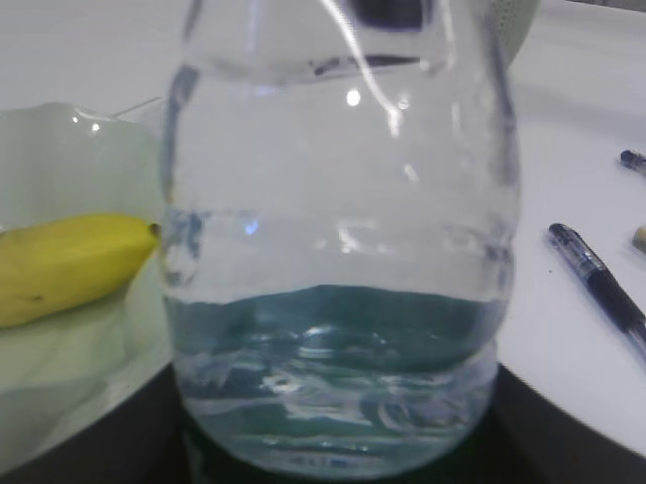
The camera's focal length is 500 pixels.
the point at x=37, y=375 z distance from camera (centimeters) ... 19
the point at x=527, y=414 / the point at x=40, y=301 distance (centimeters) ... 19
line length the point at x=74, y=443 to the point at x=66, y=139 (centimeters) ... 22
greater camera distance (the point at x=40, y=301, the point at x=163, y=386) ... point at x=40, y=301
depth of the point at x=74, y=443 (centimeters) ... 7
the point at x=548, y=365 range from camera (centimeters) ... 20
